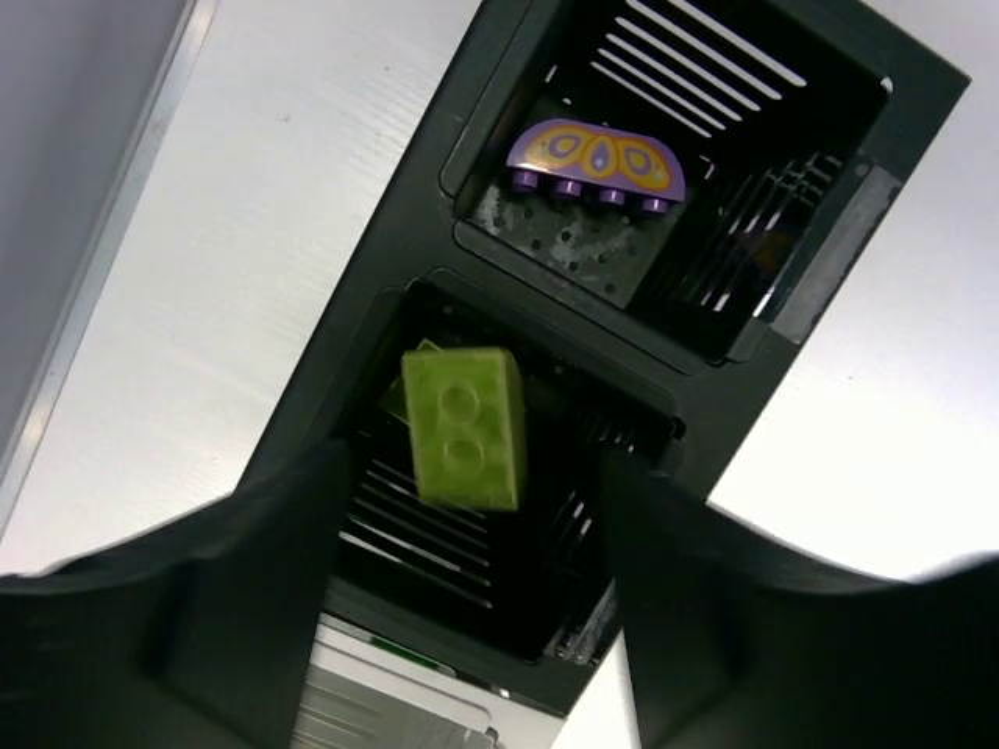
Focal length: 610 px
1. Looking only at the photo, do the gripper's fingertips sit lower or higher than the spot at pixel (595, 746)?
Higher
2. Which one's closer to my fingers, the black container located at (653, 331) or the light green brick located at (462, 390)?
The light green brick
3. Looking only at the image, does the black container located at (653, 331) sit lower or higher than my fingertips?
Higher
